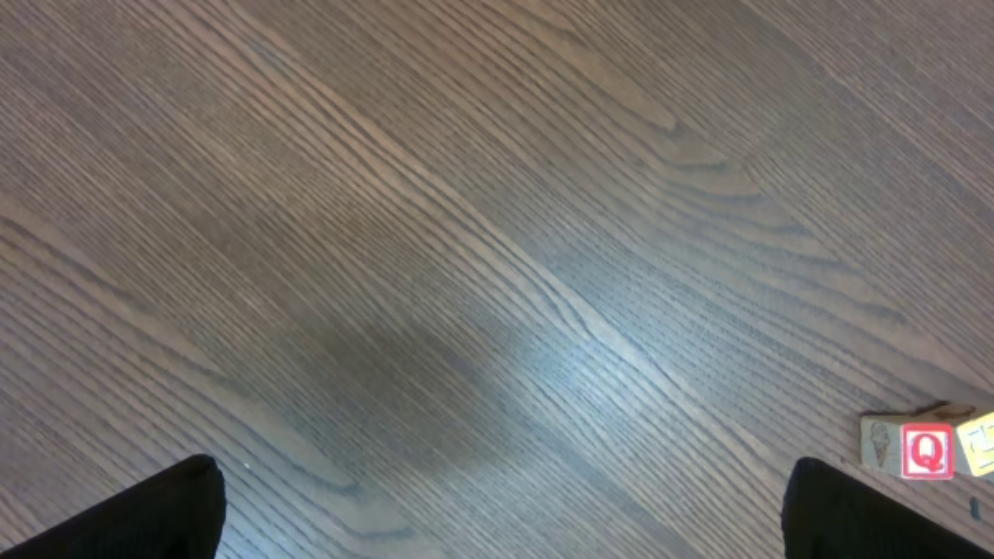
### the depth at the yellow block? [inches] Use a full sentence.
The camera is separated from the yellow block by 11.6 in.

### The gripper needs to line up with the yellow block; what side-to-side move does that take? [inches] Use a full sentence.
For the fingers to line up with the yellow block, the hand should shift 10.6 in to the right.

